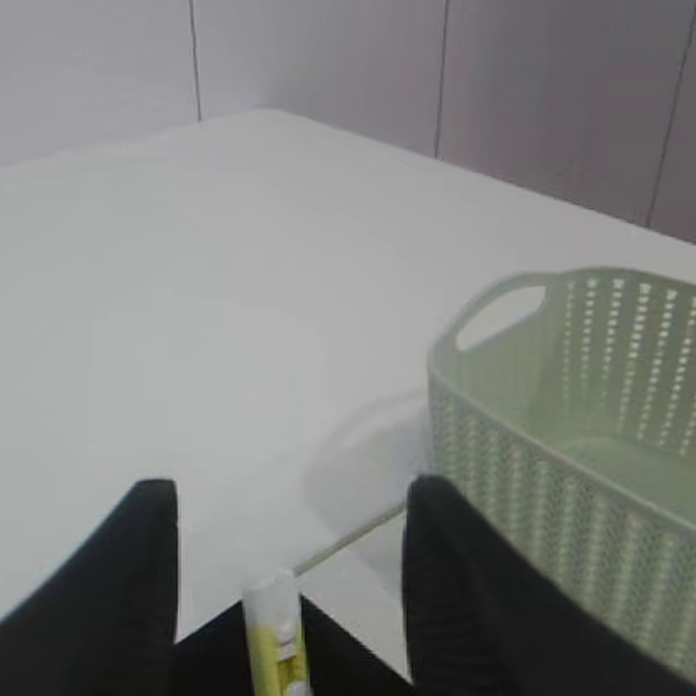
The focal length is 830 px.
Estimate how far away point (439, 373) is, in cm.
33.0
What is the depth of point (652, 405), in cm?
41.2
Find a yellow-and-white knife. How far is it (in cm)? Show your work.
Pixel: (278, 669)
Endpoints: (251, 667), (306, 660)
Size in pixels = sqrt((306 - 251)**2 + (667 - 660)**2) = 55 px
Real size ~ 1.4 cm
Depth = focal length * real size / size in pixels = 830 * 1.4 / 55 = 21.1 cm
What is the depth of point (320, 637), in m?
0.217
